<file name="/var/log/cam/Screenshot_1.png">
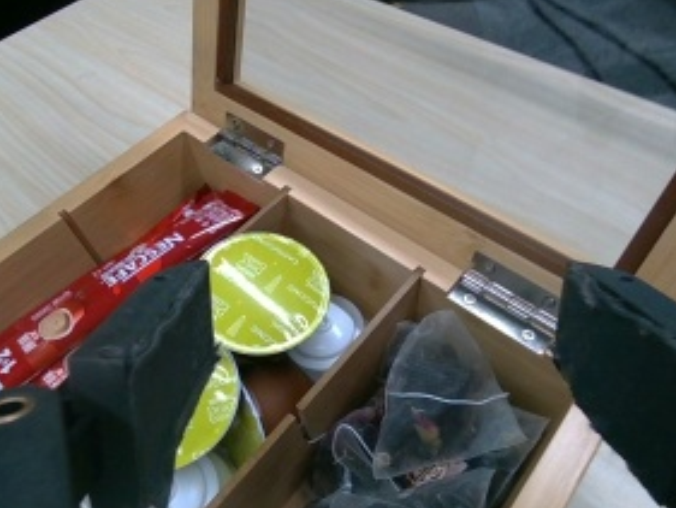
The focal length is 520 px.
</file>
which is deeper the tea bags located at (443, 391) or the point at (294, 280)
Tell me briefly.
The point at (294, 280), it's more distant.
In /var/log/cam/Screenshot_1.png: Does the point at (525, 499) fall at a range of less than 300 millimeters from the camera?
yes
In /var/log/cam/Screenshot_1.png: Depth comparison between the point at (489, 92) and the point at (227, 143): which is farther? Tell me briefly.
That would be the point at (227, 143).
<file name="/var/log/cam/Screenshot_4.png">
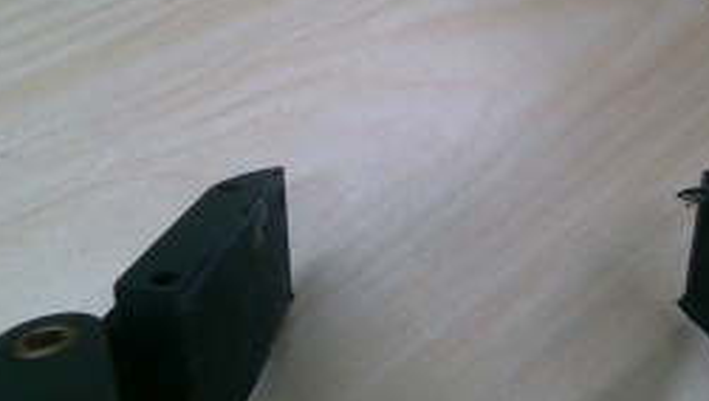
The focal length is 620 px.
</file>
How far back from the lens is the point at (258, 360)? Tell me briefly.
It's about 87 millimeters away.
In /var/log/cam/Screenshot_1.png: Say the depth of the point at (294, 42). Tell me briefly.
About 225 millimeters from the camera.
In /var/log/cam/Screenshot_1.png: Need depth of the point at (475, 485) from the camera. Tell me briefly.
Approximately 167 millimeters.
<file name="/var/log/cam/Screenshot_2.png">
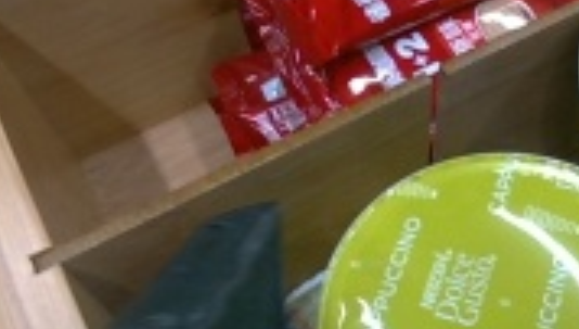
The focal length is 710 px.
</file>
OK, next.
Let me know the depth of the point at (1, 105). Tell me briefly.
140 millimeters or so.
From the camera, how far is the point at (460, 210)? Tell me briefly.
Roughly 100 millimeters from the viewpoint.
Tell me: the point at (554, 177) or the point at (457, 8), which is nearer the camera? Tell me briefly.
That's the point at (554, 177).
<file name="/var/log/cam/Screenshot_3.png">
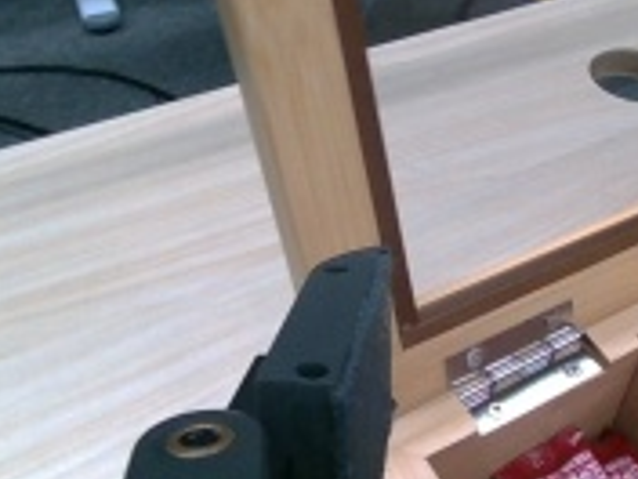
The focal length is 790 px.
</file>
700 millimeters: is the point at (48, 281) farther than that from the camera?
no
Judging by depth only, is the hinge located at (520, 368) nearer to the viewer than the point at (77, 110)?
yes
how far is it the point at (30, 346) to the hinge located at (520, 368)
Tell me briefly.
I get 186 millimeters.
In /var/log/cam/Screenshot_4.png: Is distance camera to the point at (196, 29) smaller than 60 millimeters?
no
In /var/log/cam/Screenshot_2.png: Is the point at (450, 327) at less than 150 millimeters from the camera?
yes
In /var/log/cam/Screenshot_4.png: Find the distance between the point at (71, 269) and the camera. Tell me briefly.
It's roughly 115 millimeters from the lens.
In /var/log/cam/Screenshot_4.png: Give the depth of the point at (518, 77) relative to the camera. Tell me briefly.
Its depth is about 125 millimeters.
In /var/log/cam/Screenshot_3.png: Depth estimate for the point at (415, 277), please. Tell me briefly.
Looks like 182 millimeters.
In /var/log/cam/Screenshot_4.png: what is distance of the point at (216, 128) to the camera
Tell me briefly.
126 millimeters or so.
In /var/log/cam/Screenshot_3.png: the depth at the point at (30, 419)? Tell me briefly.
The depth is 278 millimeters.
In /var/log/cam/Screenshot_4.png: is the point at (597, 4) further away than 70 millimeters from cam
yes
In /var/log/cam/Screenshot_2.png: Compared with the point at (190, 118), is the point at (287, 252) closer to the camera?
yes
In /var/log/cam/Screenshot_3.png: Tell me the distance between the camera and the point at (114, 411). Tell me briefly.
Around 277 millimeters.
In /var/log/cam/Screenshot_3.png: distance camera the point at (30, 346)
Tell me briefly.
Looks like 300 millimeters.
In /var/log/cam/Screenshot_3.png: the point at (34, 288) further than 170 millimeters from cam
yes
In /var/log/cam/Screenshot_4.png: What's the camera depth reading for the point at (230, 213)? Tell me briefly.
I'd say 81 millimeters.
